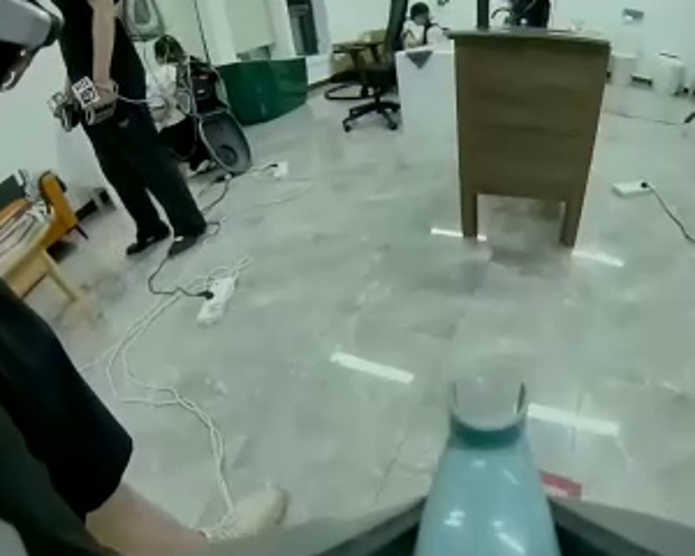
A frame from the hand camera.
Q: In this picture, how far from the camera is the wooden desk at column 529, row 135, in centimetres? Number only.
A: 101.0
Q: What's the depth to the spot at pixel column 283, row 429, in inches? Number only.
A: 36.7
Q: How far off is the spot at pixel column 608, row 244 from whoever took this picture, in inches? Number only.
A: 44.5
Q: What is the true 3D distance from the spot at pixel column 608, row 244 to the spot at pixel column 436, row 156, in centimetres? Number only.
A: 125.9
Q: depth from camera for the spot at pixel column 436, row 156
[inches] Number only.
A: 83.5
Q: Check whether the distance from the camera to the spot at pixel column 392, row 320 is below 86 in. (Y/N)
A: Y
